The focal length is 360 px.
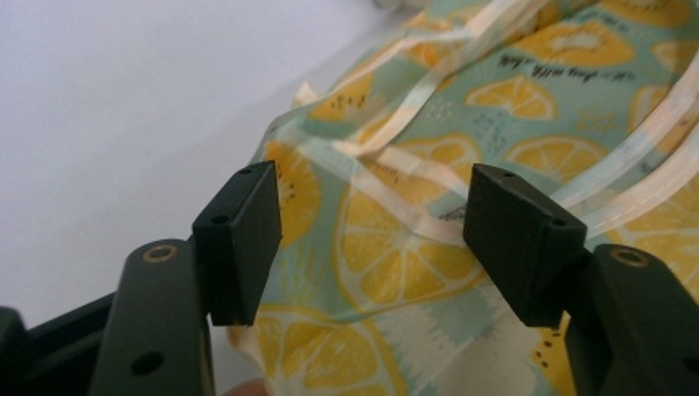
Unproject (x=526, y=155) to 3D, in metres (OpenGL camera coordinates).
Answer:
(0.066, 0.016, -0.133)

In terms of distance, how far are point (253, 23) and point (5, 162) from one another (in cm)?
11.3

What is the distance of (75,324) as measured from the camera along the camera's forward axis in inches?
2.52

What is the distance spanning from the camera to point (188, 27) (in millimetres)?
162

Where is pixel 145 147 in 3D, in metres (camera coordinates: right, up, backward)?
(-0.081, 0.020, -0.142)

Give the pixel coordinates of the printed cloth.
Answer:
[396,240]

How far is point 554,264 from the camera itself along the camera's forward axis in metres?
0.07

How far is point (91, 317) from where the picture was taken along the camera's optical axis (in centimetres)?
6.6

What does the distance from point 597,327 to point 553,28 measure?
0.15m

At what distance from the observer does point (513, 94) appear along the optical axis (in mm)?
147

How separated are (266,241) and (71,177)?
9.2 cm

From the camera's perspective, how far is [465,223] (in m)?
0.11

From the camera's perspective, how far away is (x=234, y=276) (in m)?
0.08

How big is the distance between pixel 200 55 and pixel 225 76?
1.5 cm

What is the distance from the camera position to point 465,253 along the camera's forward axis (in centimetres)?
11.2

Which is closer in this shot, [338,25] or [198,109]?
[198,109]

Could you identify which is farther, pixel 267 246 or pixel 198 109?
pixel 198 109
